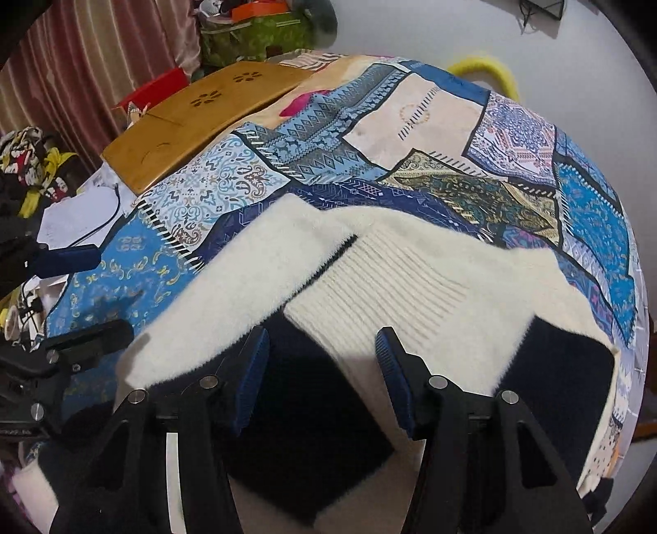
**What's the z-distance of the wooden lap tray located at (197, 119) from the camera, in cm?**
41 centimetres.

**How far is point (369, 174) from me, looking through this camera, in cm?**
It's roughly 31 centimetres from the lens.

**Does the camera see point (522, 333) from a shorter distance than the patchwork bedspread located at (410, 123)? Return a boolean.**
true

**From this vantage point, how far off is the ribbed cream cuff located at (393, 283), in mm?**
Roughly 128 millimetres.

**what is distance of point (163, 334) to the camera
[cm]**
12 centimetres or so.

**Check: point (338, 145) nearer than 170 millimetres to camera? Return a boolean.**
false

